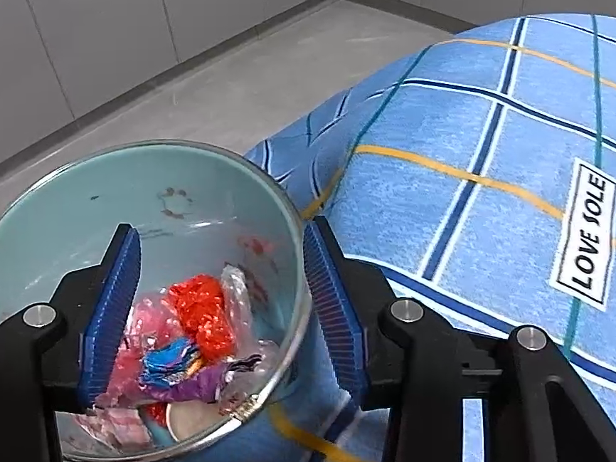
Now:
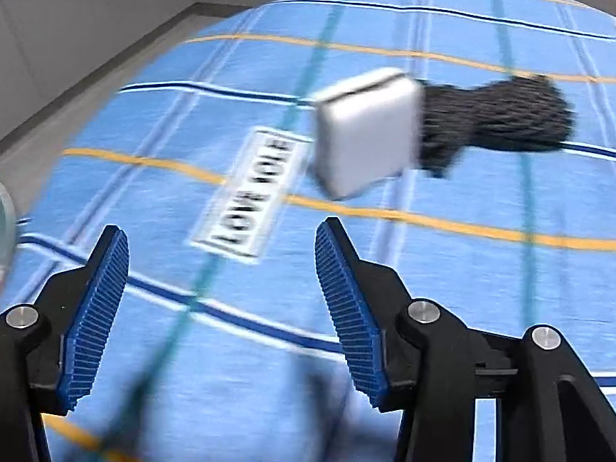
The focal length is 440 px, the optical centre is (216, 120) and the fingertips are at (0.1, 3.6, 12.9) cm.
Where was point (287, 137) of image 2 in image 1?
[600, 175]
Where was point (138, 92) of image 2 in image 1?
[433, 89]
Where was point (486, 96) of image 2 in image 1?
out of view
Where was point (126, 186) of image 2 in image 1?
[469, 208]
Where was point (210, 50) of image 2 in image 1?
[500, 59]
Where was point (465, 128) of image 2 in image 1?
out of view
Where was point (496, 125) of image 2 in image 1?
out of view
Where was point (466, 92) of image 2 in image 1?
out of view
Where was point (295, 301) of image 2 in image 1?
out of view
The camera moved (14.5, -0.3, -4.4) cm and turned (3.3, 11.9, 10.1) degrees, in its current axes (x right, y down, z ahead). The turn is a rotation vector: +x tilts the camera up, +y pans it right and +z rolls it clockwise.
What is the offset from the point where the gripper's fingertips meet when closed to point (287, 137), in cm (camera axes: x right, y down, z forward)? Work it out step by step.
Match in image 1: (600, 175)
Lens distortion: too large to triangulate
Depth ≈ 26.8 cm
Right of the camera = (x − centre x) × depth / focal length = (287 − 216) × 26.8 / 440 = 4.3 cm
Down from the camera = (y − centre y) × depth / focal length = (137 − 120) × 26.8 / 440 = 1.0 cm
From the fingertips = (right, down, depth) − fingertips = (4.3, 1.0, 26.8) − (0.1, 3.6, 12.9) = (4.2, -2.6, 13.9) cm
Would closing now pinch that exact spot? no
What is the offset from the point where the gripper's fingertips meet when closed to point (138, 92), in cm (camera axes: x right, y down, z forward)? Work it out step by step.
Match in image 1: (433, 89)
Lens distortion: too large to triangulate
Depth ≈ 34.1 cm
Right of the camera = (x − centre x) × depth / focal length = (138 − 216) × 34.1 / 440 = -6.0 cm
Down from the camera = (y − centre y) × depth / focal length = (92 − 120) × 34.1 / 440 = -2.2 cm
From the fingertips = (right, down, depth) − fingertips = (-6.0, -2.2, 34.1) − (0.1, 3.6, 12.9) = (-6.1, -5.8, 21.2) cm
Would closing now pinch that exact spot? no
